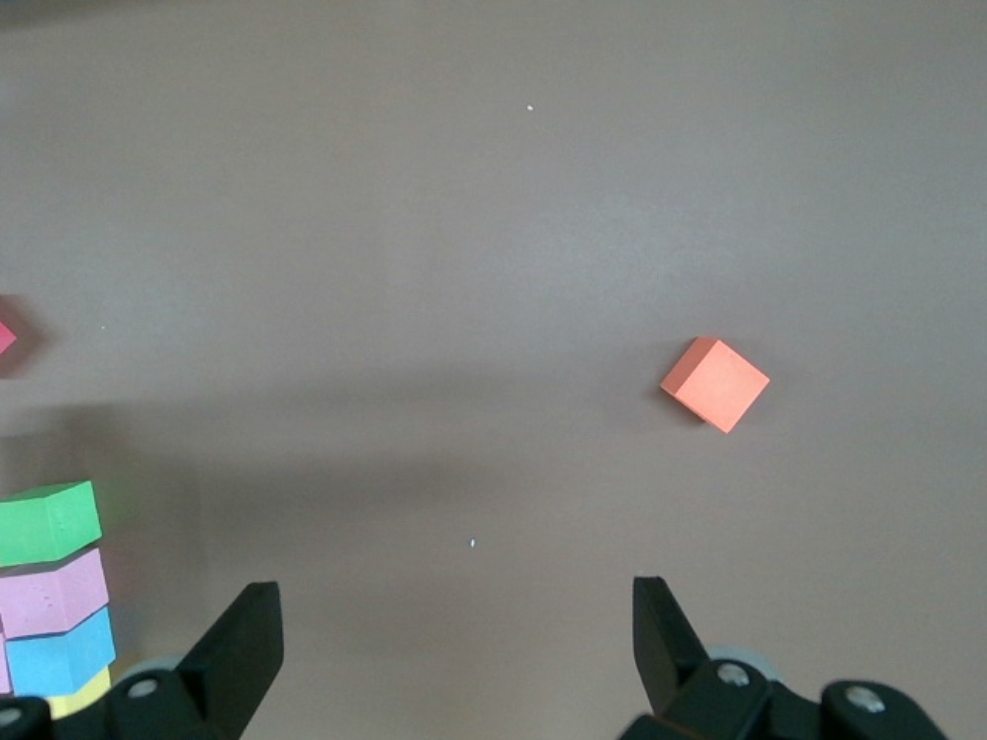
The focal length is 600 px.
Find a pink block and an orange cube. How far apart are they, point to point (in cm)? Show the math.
Pink block: at (47, 600), depth ≈ 56.5 cm
Orange cube: at (711, 381), depth ≈ 52.8 cm
Offset across the image ≈ 65.5 cm
Depth offset = 56.5 − 52.8 = 3.7 cm
Straight-line distance = √(offset across the image² + depth offset²) = √(65.5² + 3.7²) = 65.6 cm
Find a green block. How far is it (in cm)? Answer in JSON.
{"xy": [50, 520], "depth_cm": 55.6}
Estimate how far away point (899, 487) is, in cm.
58.8
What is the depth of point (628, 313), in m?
0.58
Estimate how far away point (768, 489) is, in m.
0.59
